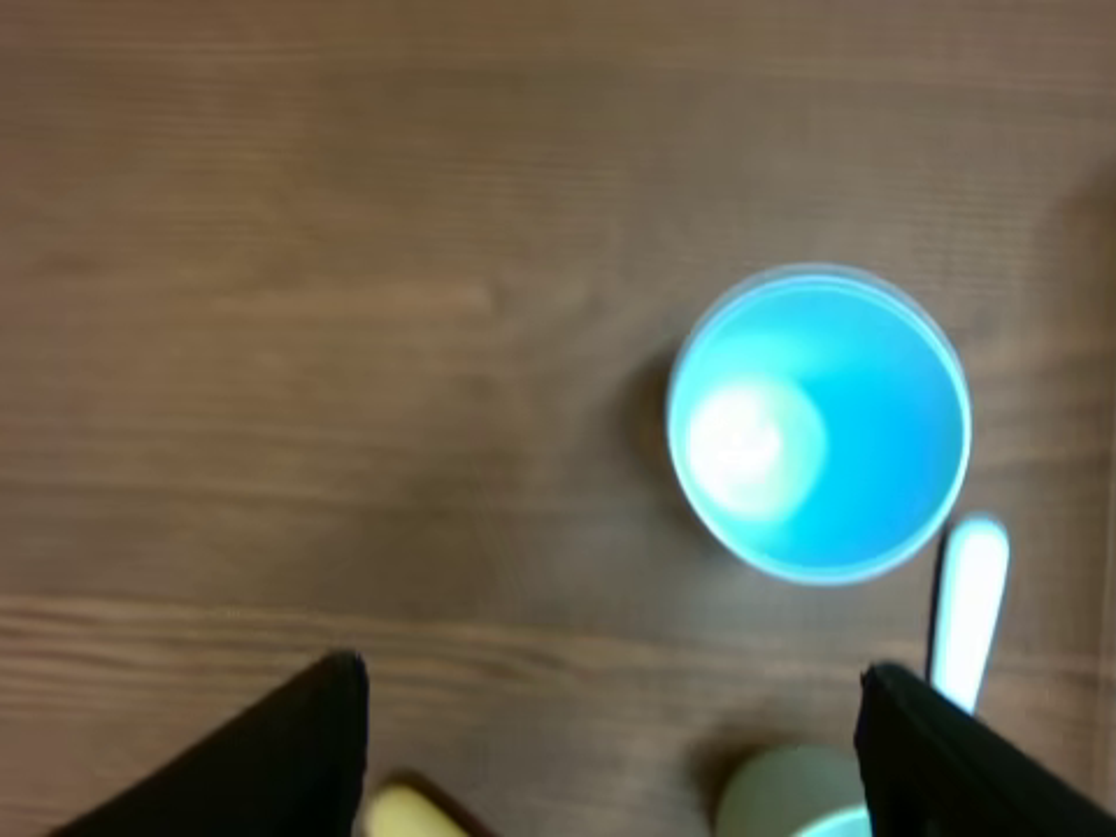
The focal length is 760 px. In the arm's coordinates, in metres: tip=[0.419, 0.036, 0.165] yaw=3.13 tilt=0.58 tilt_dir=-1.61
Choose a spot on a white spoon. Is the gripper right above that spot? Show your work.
White spoon: pixel (975, 554)
Spot straight below the gripper: (606, 577)
Error right in the image ~ 0.129 m
Error up in the image ~ 0.009 m
Image right, in the arm's axes = (cos(yaw), sin(yaw)) = (cos(3.13), sin(3.13)) = (-1.000, 0.012)
Image up, in the arm's axes = (-sin(yaw), cos(yaw)) = (-0.012, -1.000)
Move = error right * image right + error up * image up = 0.129 * (-1.000, 0.012) + 0.009 * (-0.012, -1.000) = (-0.129, -0.007) m
Goal = tip + move = (0.419, 0.036) + (-0.129, -0.007) = (0.290, 0.029) m
Length of the move = sqrt((-0.129)**2 + (-0.007)**2) = 0.129 m
Lined up (within 0.02 m)? 0.129 >= 0.02, so no
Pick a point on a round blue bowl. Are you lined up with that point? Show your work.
Round blue bowl: pixel (819, 415)
Spot straight below the gripper: (606, 577)
Error right in the image ~ 0.073 m
Error up in the image ~ 0.057 m
Image right, in the arm's axes = (cos(yaw), sin(yaw)) = (cos(3.13), sin(3.13)) = (-1.000, 0.012)
Image up, in the arm's axes = (-sin(yaw), cos(yaw)) = (-0.012, -1.000)
Move = error right * image right + error up * image up = 0.073 * (-1.000, 0.012) + 0.057 * (-0.012, -1.000) = (-0.074, -0.056) m
Goal = tip + move = (0.419, 0.036) + (-0.074, -0.056) = (0.345, -0.020) m
Length of the move = sqrt((-0.074)**2 + (-0.056)**2) = 0.093 m
Lined up (within 0.02 m)? 0.093 >= 0.02, so no
